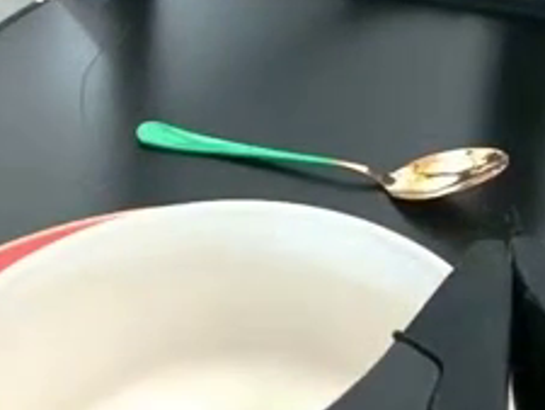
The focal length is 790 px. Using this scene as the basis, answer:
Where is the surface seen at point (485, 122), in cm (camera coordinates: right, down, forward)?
(13.2, -5.0, 47.2)

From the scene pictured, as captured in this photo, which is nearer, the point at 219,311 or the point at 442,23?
the point at 219,311

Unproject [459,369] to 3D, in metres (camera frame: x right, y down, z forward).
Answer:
(0.016, 0.014, 0.067)

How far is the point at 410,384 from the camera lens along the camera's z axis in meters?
0.066

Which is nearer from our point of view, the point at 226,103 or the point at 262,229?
the point at 262,229

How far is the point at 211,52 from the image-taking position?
0.540 m

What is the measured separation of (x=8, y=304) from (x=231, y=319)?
74mm

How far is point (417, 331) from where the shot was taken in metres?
0.076

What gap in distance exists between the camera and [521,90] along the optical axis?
50.5 centimetres

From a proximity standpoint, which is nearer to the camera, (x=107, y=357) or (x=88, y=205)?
(x=107, y=357)

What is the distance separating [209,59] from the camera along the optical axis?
530mm

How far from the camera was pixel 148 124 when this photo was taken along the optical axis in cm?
45.6

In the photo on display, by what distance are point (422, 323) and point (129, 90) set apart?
0.437 metres

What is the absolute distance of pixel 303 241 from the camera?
0.284 m

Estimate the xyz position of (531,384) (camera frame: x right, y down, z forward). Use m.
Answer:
(0.028, 0.020, 0.085)

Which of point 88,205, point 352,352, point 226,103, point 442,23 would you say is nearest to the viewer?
point 352,352

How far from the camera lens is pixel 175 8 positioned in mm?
598

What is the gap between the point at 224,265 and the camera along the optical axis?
292 mm

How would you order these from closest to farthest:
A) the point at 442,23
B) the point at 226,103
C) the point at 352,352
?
the point at 352,352
the point at 226,103
the point at 442,23

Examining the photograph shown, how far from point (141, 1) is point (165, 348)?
37.2 centimetres

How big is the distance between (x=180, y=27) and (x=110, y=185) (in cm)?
19.2

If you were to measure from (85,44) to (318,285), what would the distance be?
0.323m

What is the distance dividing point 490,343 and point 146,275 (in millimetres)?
226
